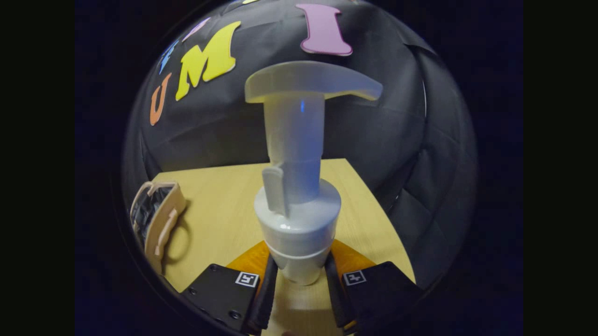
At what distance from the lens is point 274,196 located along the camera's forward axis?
66 millimetres

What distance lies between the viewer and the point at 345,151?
22.58 inches

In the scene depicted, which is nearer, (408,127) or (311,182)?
(311,182)

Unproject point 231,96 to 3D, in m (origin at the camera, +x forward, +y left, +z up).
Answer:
(0.436, 0.232, 0.348)

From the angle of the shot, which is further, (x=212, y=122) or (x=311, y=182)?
(x=212, y=122)

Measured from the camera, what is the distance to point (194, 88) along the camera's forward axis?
0.383 meters

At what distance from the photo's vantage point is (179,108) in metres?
0.417

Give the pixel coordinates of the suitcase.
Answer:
(161, 219)

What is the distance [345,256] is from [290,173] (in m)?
0.083

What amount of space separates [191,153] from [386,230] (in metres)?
0.756

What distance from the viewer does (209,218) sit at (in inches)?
11.78

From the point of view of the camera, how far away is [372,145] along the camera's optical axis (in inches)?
22.05

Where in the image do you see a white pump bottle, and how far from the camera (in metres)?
(296, 186), 0.066 metres

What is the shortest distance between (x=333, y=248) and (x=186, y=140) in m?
0.708

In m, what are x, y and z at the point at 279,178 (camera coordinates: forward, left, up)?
(0.061, 0.007, 0.002)

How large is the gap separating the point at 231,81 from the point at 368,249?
66.7cm

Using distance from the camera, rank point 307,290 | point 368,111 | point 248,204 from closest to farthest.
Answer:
1. point 307,290
2. point 248,204
3. point 368,111

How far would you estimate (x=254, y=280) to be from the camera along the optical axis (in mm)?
66

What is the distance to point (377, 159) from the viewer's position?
598 millimetres
